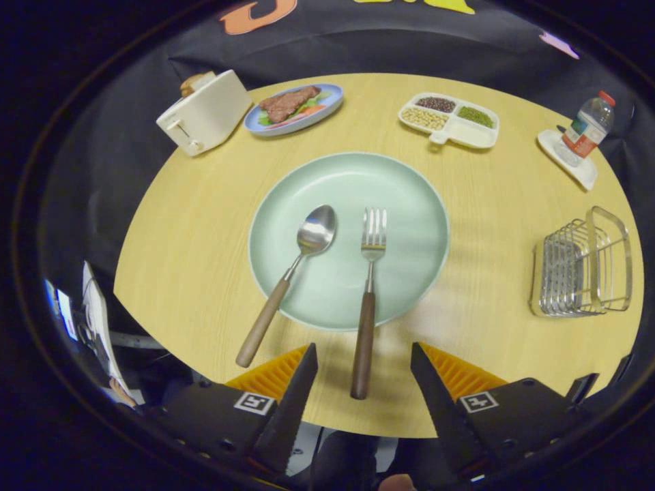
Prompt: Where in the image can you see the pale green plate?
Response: (x=405, y=198)

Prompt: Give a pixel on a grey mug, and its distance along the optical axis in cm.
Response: I don't see a grey mug.

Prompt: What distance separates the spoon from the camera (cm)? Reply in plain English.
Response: 23.2 centimeters or so.

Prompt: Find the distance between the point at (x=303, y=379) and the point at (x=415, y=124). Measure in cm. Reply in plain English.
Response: approx 36.9 centimeters

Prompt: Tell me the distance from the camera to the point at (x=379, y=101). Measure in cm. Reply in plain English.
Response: The depth is 33.8 centimeters.

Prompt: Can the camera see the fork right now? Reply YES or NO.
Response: YES

